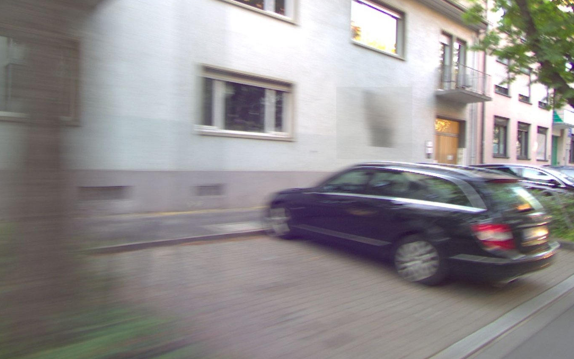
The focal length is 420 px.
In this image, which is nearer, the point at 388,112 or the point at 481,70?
the point at 388,112

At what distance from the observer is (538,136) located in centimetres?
2484

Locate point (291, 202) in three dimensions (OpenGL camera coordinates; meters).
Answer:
(0.07, -0.36, -7.12)

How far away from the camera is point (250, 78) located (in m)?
10.5

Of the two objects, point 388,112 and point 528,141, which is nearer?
point 388,112

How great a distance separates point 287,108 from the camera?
1152cm

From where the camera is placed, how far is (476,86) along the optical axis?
17116 mm

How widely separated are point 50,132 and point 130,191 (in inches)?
264

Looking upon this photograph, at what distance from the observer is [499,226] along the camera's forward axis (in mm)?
4809

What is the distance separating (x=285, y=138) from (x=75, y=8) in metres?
9.37

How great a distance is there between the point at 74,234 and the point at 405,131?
12068 mm

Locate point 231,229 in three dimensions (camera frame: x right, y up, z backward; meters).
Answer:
(-0.98, -0.84, -7.36)

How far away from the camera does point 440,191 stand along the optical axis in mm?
5351

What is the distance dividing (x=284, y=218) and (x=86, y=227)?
3.28m

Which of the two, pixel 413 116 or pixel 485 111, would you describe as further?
pixel 485 111

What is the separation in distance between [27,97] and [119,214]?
6661 millimetres

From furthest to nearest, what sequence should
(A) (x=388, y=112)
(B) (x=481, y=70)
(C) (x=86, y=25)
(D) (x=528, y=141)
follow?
(D) (x=528, y=141), (B) (x=481, y=70), (A) (x=388, y=112), (C) (x=86, y=25)

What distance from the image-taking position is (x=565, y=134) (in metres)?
28.8

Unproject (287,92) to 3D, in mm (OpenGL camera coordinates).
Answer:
(4, 2286, -11467)

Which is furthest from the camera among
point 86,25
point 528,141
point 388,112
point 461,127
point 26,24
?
point 528,141

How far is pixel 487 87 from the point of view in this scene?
17.8m

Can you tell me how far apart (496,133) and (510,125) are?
1218 millimetres

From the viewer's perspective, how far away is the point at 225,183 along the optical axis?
9.90m
